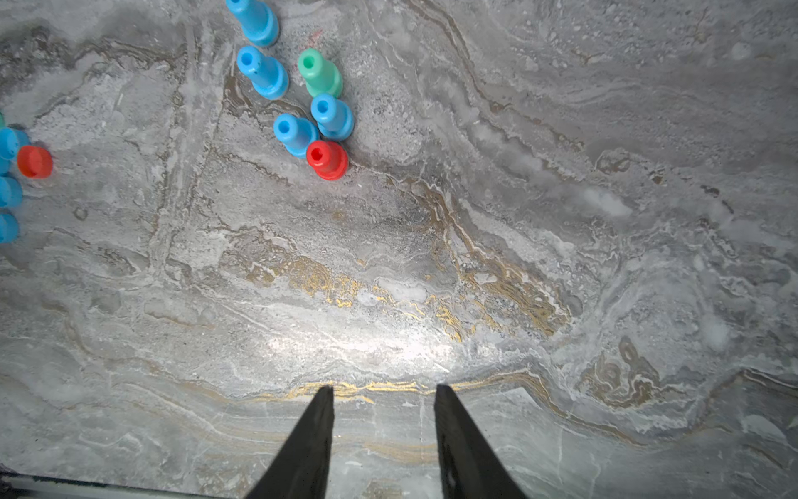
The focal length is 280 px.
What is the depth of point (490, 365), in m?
0.22
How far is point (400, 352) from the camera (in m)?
0.22
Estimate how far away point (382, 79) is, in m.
0.21
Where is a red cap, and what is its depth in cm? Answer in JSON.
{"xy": [328, 158], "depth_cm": 18.4}
